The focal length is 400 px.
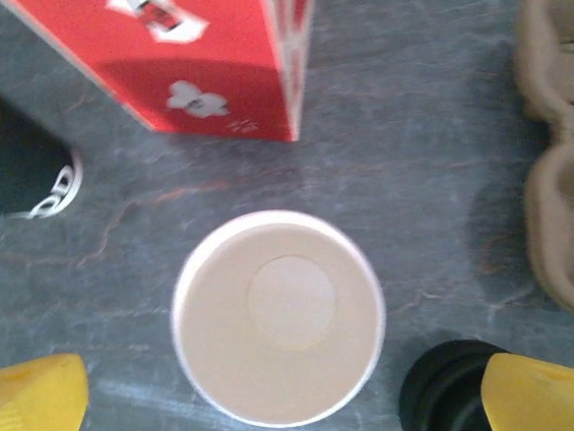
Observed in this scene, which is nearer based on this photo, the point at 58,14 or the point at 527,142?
the point at 58,14

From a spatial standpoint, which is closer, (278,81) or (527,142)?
(278,81)

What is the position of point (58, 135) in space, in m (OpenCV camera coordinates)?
(-0.177, -0.062, 0.305)

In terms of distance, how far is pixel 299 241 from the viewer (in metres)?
0.17

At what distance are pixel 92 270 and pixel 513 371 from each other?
0.913 feet

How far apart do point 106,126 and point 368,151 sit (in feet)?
0.65

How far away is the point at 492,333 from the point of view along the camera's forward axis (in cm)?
25.8

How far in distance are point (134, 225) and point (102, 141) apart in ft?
0.23

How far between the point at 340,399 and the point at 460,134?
0.21m

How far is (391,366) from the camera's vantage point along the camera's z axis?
260 mm

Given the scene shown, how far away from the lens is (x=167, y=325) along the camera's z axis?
27.6cm

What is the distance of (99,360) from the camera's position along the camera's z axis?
0.28 metres

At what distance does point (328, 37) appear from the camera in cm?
30.0

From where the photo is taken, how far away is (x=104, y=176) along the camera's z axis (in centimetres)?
29.7

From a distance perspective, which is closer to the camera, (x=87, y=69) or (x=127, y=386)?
(x=87, y=69)

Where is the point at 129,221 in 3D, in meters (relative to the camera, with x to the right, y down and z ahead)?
(-0.116, 0.004, 0.290)

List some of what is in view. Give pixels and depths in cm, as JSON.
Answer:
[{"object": "brown pulp cup carrier", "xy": [564, 135], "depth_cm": 22.5}]

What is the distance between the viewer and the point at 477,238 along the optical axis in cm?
26.8
